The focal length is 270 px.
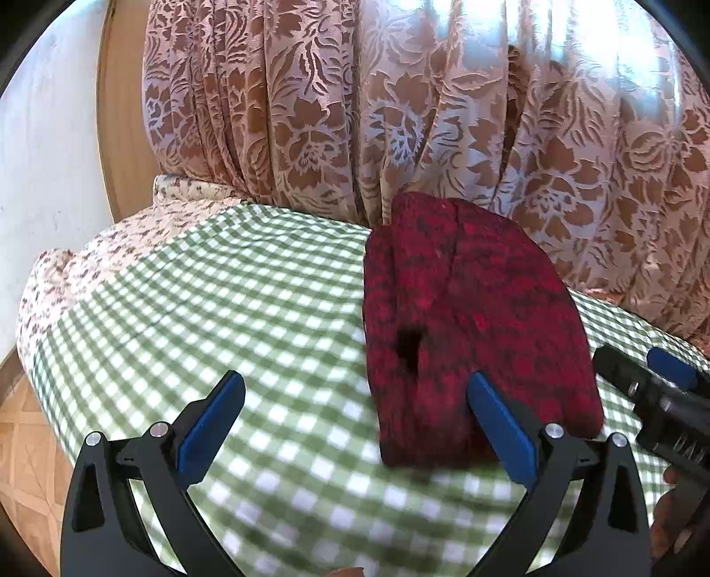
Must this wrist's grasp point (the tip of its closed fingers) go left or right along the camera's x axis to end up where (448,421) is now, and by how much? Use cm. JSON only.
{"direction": "right", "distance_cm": 4.2}

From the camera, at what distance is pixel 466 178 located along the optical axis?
38.2cm

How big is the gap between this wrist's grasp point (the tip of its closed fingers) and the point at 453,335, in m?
0.06

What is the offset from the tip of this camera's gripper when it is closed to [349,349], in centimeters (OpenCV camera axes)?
(-0.5, 1.8, 14.2)

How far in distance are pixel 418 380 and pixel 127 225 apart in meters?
0.79

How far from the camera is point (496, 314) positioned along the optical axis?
0.17 m

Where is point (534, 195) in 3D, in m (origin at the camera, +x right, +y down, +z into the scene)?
(0.316, -0.178, 0.379)

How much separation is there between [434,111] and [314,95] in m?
0.20

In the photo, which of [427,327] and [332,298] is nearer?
[427,327]

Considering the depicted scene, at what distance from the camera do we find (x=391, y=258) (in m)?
0.23

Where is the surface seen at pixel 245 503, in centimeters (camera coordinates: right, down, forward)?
(-7.5, 14.3, 13.8)

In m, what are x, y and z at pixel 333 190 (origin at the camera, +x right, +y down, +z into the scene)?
(-0.039, -0.207, 0.501)

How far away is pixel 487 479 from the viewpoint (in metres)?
0.16

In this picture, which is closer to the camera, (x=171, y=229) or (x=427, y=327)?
(x=427, y=327)

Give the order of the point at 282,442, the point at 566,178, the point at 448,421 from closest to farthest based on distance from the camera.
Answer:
the point at 448,421 < the point at 282,442 < the point at 566,178

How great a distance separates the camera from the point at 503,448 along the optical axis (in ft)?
0.24

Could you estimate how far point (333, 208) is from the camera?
0.53 m

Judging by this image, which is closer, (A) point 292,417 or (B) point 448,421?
(B) point 448,421

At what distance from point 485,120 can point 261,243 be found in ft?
1.34

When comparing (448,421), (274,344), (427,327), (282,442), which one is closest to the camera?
(448,421)

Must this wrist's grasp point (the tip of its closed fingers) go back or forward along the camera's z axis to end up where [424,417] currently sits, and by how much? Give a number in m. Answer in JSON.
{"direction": "back", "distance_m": 0.020}

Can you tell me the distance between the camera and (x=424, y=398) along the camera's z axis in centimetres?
11.5

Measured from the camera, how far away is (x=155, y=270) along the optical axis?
372 mm

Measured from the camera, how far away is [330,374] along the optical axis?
24.5cm

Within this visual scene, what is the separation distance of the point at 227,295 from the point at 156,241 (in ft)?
0.97

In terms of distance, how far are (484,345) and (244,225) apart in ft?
1.55

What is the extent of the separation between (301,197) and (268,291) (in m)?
0.27
